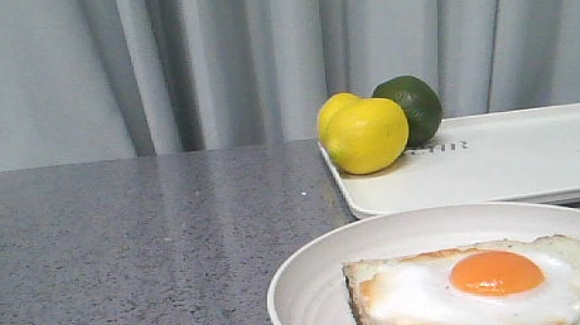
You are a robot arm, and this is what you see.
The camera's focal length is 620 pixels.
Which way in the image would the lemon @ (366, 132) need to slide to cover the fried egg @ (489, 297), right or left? Right
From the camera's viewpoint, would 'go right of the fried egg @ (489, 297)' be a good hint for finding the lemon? No
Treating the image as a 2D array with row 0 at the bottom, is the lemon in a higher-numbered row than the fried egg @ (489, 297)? Yes
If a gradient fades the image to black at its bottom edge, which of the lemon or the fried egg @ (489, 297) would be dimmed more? The fried egg
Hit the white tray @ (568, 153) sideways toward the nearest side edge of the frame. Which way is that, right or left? Right
